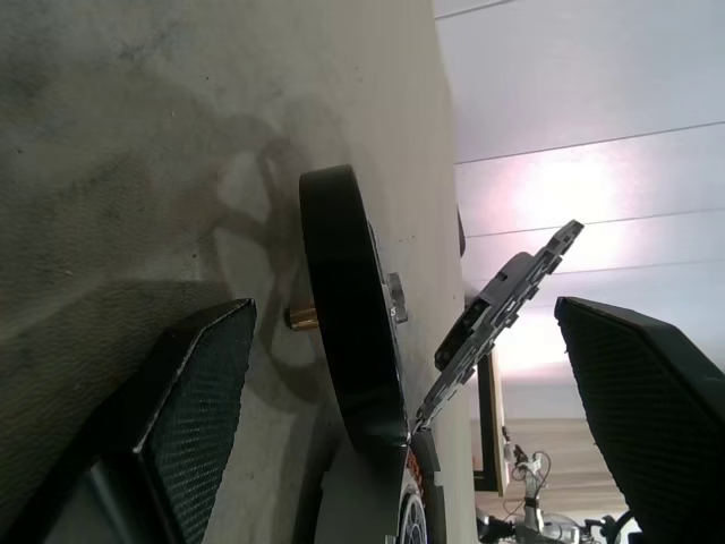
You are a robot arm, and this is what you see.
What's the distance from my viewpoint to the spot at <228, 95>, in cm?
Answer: roughly 10.3 cm
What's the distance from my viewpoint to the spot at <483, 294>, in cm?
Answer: roughly 16.8 cm
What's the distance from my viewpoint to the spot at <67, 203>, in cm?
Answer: roughly 6.5 cm
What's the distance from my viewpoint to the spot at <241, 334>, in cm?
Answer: roughly 9.3 cm
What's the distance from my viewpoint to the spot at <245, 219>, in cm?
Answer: roughly 10.8 cm
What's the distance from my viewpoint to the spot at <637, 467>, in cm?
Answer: roughly 7.2 cm
